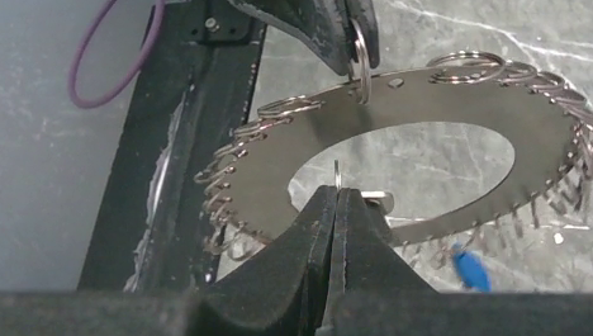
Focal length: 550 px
<question>Depth estimate for the surface at [337, 164], please.</question>
<answer>I'd estimate 0.433 meters.</answer>
<question>Depth estimate for the surface at [170, 194], please.</question>
<answer>I'd estimate 0.484 meters.</answer>
<question>Depth estimate for the surface at [27, 231], please.</question>
<answer>I'd estimate 0.519 meters.</answer>
<question>Depth estimate for the surface at [209, 67], please.</question>
<answer>I'd estimate 0.518 meters.</answer>
